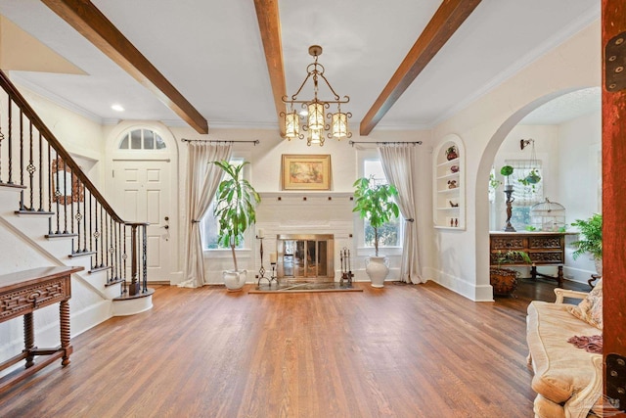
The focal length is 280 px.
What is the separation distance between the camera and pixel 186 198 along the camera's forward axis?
478 centimetres

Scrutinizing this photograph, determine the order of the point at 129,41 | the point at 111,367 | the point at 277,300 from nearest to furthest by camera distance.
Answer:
the point at 111,367
the point at 129,41
the point at 277,300

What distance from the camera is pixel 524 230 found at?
497 centimetres

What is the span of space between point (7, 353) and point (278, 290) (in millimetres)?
2851

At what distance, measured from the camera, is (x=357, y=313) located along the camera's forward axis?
335 cm

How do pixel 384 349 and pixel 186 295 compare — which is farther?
pixel 186 295

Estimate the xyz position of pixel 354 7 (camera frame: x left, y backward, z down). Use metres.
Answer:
(-0.33, -2.21, -1.59)

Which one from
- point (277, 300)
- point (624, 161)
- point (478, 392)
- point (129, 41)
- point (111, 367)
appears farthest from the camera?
point (277, 300)

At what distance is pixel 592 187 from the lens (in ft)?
14.9

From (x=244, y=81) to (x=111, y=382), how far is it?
10.4ft

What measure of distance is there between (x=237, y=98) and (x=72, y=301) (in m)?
2.99

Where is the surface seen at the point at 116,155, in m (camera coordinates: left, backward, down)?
(3.29, -4.72, -0.90)

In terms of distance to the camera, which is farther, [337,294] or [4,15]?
[337,294]

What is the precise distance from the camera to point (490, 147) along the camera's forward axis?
11.9 feet

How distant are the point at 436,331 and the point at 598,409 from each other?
5.79 feet

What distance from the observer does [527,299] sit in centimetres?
386

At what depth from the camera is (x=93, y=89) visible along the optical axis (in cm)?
360

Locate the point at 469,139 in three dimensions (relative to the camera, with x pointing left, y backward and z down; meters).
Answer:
(-2.22, -4.00, -0.99)

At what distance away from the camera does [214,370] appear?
2.16 m

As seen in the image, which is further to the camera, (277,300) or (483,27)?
(277,300)

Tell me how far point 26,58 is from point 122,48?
1416mm

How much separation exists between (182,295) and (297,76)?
3.44m

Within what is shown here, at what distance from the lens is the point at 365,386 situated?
1949mm
